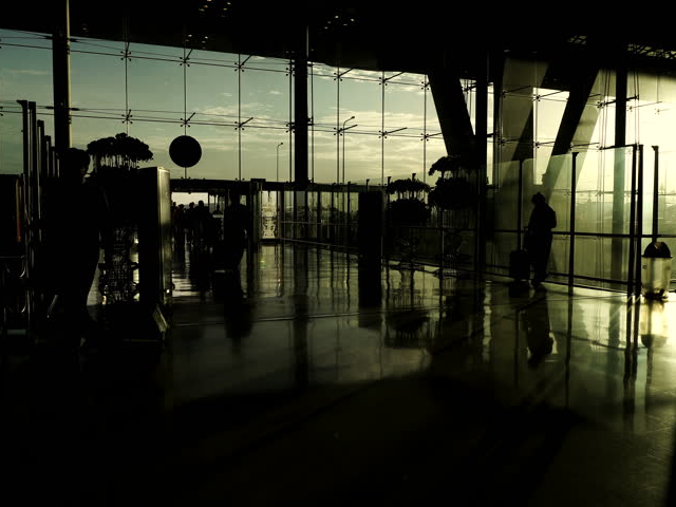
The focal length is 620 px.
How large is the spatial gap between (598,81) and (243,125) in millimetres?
10758

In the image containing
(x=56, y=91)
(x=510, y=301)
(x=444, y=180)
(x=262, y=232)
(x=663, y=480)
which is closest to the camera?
(x=663, y=480)

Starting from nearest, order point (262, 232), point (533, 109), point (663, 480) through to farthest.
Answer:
1. point (663, 480)
2. point (533, 109)
3. point (262, 232)

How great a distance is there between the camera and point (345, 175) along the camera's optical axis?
20.1 meters

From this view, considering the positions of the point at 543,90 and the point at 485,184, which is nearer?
the point at 485,184

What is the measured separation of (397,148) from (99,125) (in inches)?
353

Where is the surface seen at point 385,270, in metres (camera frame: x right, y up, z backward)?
(1.00, -0.37, -13.02)

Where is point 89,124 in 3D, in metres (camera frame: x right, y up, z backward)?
(-6.56, 3.42, -16.53)

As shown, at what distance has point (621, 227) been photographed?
416 inches

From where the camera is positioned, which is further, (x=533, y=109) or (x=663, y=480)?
(x=533, y=109)

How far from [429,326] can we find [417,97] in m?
14.7

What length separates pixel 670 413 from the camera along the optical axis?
11.4ft

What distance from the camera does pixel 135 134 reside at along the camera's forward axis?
17604 mm

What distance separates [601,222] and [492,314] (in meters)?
4.82

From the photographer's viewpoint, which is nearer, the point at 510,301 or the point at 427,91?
the point at 510,301

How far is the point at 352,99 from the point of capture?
64.2 ft

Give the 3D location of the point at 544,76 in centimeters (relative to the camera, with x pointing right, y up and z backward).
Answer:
(644, 552, -1897)

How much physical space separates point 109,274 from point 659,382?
694 cm

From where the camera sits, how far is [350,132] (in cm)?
1978

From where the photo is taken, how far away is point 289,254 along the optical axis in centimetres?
1802

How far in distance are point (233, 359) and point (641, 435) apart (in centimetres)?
294

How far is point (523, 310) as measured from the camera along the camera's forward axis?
7458mm

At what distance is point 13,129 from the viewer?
6065 millimetres
